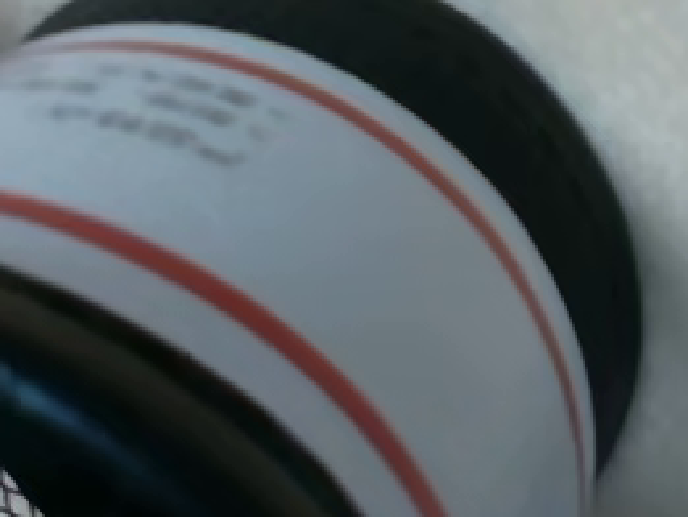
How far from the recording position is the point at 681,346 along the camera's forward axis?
0.571ft

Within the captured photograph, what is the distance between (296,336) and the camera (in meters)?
0.11

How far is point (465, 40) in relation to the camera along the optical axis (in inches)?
6.44

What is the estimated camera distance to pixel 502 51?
16.6cm

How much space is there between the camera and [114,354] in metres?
0.09

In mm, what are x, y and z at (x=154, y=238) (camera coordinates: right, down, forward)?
(-12, -1, 107)

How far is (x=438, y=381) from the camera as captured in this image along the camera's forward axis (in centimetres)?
11.8

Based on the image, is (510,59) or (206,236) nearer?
(206,236)

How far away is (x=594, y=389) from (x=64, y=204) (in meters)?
0.07

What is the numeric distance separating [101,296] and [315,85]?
0.04 metres

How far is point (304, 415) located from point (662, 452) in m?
0.09

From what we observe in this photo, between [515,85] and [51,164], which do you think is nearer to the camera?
[51,164]

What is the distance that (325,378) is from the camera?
0.11 m

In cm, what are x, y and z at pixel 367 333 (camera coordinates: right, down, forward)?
(0.2, 0.5, 11.4)

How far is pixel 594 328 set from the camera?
16.1cm

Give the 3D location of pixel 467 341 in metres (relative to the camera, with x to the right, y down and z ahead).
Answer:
(0.010, 0.007, 0.125)

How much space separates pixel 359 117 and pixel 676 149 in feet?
0.15

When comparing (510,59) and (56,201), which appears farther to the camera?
(510,59)

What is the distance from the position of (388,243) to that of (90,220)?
2.6 centimetres

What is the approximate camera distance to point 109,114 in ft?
0.40
